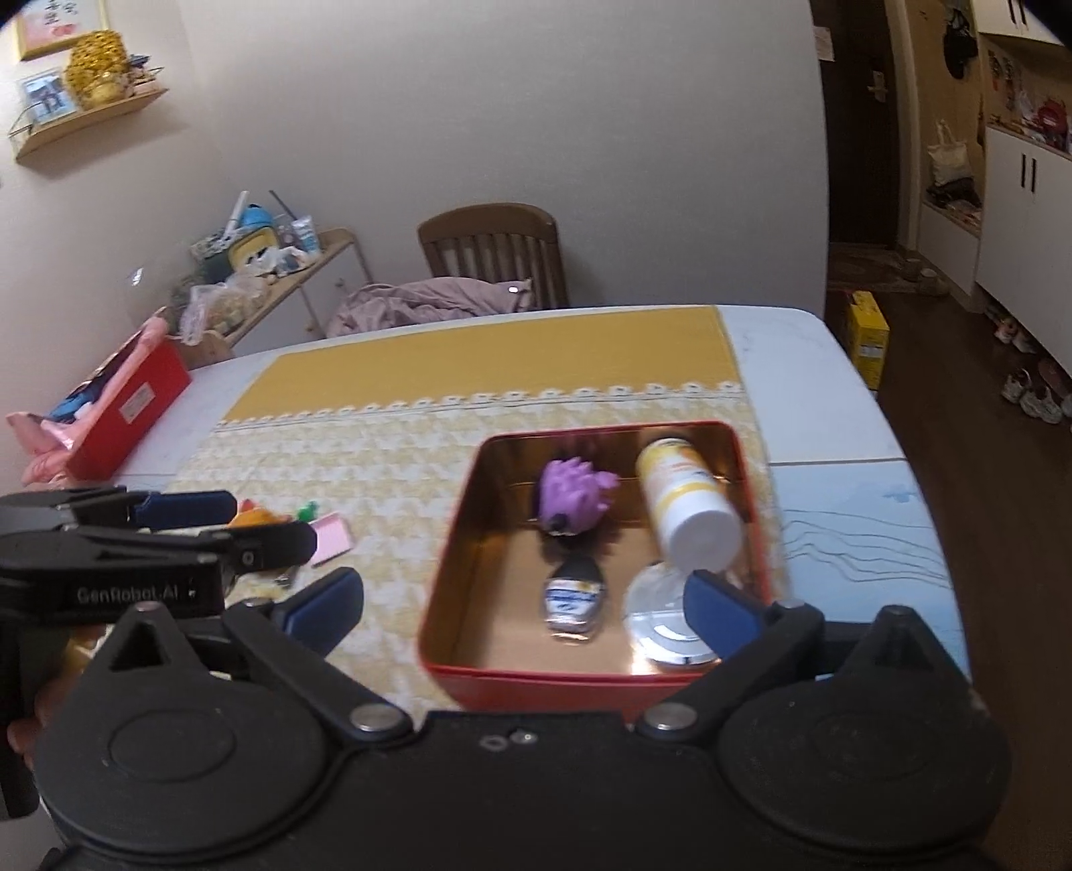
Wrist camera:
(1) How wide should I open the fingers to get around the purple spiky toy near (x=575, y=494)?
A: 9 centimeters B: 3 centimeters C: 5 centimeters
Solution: C
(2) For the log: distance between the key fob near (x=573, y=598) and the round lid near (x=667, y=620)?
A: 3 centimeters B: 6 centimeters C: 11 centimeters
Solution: B
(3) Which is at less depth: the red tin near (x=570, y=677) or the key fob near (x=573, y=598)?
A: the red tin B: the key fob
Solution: A
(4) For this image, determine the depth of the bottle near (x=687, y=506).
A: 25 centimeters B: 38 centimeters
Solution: A
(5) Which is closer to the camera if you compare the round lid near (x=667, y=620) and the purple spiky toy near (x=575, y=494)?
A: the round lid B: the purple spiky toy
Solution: A
